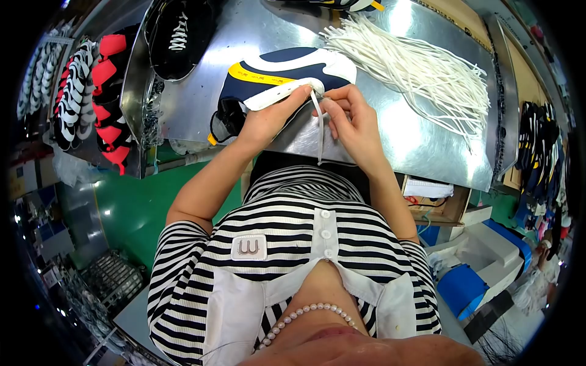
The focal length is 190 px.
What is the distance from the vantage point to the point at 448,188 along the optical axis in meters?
0.46

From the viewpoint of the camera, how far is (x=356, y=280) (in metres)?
0.17

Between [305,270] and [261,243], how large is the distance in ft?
0.18

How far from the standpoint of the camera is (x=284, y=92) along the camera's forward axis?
23.6cm

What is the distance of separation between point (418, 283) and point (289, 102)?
0.30 meters

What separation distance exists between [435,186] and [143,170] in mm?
907

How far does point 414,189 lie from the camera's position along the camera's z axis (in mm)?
479

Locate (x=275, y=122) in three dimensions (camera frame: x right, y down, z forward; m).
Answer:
(-0.025, -0.072, 0.246)

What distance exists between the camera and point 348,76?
0.25 m

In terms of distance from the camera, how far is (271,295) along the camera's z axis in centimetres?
15.2

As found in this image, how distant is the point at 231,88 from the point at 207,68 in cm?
22.5

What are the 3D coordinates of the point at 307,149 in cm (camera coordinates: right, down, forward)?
(2.8, -5.6, 39.4)

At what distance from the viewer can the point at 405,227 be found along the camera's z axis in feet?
0.94

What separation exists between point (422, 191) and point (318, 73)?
0.47m

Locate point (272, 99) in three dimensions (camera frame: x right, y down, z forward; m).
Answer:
(-0.029, -0.101, 0.233)

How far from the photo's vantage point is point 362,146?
23.1 cm

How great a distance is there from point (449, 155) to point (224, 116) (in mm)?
500

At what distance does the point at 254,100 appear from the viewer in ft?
0.74
